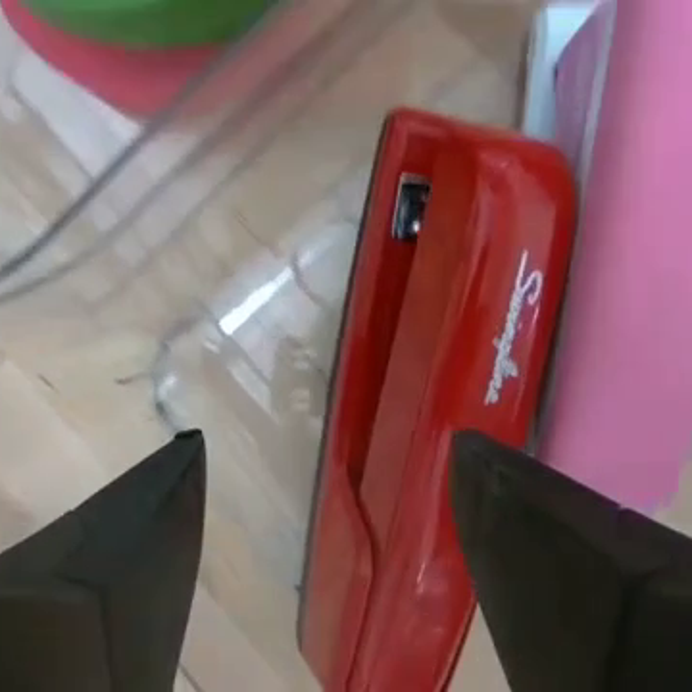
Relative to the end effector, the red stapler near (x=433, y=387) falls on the right.
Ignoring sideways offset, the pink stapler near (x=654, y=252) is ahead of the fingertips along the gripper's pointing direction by 4.1 centimetres.
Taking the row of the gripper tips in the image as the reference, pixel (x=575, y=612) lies below it.
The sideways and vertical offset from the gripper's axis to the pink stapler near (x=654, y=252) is 7.4 centimetres to the right and 2.8 centimetres up.
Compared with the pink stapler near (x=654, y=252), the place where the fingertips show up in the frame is lower.
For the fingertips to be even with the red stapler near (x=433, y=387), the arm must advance 4.6 centimetres.
